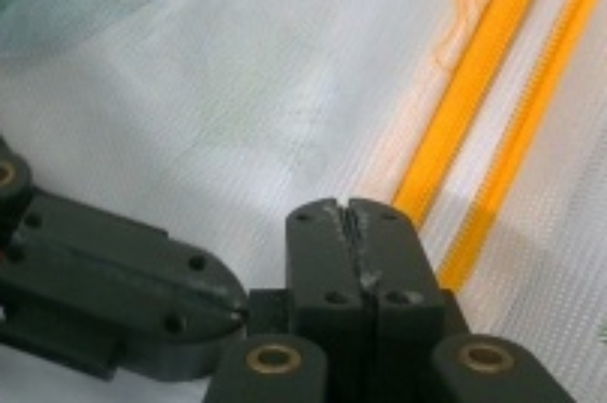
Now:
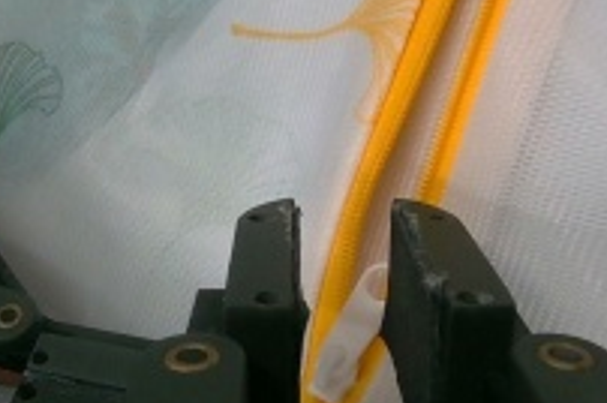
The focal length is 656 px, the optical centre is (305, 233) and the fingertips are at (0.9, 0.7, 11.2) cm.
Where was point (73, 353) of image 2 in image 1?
[72, 221]
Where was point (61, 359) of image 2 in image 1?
[57, 226]
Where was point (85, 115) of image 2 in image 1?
[107, 5]
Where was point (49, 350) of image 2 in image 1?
[43, 215]
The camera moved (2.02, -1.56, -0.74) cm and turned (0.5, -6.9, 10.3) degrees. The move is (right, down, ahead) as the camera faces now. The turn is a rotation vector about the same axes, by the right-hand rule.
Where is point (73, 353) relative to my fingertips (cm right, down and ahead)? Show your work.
Match in image 1: (72, 221)
Lens distortion: small
Without the rotation = (72, 221) rotated by (-0.5, 6.9, -10.3) degrees = (159, 261)
Disparity in y = 261 - 353 = -92 px
Pixels from centre = 261 - 233 = 28 px
Depth = (focal length * move down - pixels from centre * move ahead) / disparity = (656 * (-1.56) - 28 * (-0.74)) / (-92) = (-1023.36 - (-20.72)) / (-92) = -1002.64 / (-92) = 10.9 cm
Right of the camera = (x - centre x) * depth / focal length = (73 - 305) * 10.9 / 656 = -3.9 cm
Down from the camera = (y - centre y) * depth / focal length = (353 - 233) * 10.9 / 656 = 2.0 cm
From the fingertips = (right, down, depth) - fingertips = (-3.9, 2.0, 10.9) - (0.9, 0.7, 11.2) = (-4.8, 1.3, -0.3) cm
Between the fingers? maybe
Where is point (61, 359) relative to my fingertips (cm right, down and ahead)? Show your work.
Match in image 1: (57, 226)
Lens distortion: small
Without the rotation = (57, 226) rotated by (-0.5, 6.9, -10.3) degrees = (146, 268)
Disparity in y = 268 - 359 = -91 px
Pixels from centre = 268 - 233 = 35 px
Depth = (focal length * move down - pixels from centre * move ahead) / disparity = (656 * (-1.56) - 35 * (-0.74)) / (-91) = (-1023.36 - (-25.9)) / (-91) = -997.46 / (-91) = 11.0 cm
Right of the camera = (x - centre x) * depth / focal length = (61 - 305) * 11.0 / 656 = -4.1 cm
Down from the camera = (y - centre y) * depth / focal length = (359 - 233) * 11.0 / 656 = 2.1 cm
From the fingertips = (right, down, depth) - fingertips = (-4.1, 2.1, 11.0) - (0.9, 0.7, 11.2) = (-5.0, 1.4, -0.2) cm
Between the fingers? maybe
